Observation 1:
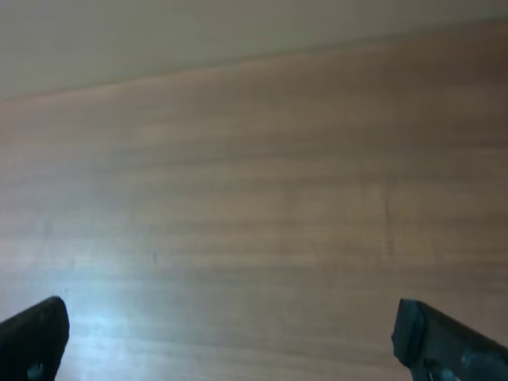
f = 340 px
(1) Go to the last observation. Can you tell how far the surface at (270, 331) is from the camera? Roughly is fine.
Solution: 13 in
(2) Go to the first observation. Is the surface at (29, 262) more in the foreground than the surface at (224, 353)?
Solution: no
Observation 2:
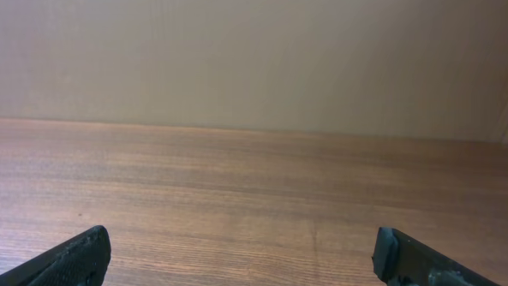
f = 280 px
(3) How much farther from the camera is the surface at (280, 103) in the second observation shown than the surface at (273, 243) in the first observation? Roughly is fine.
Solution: 9 in
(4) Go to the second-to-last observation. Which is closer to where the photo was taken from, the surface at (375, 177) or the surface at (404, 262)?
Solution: the surface at (404, 262)
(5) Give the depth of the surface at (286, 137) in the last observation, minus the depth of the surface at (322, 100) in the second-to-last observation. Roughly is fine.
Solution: 4 in
